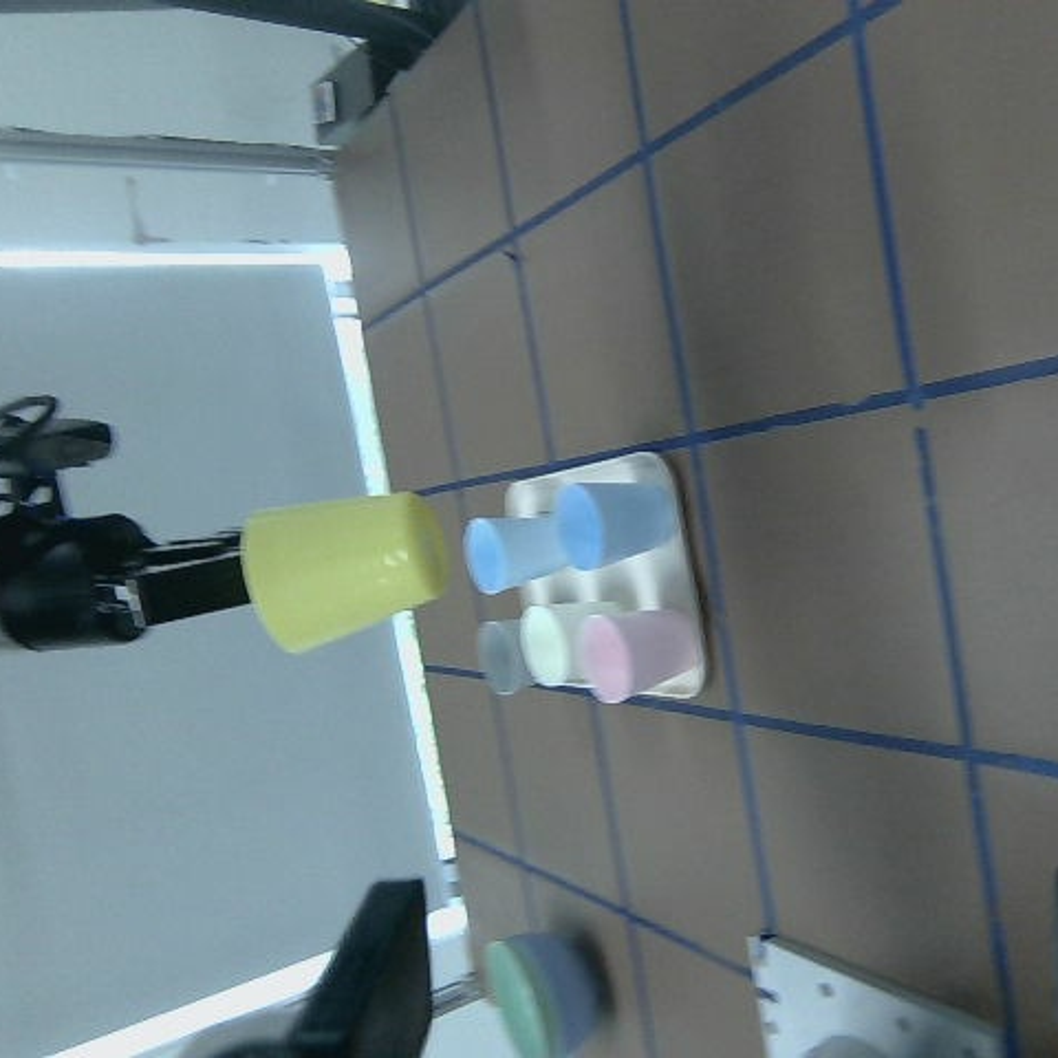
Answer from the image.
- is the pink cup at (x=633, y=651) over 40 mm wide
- yep
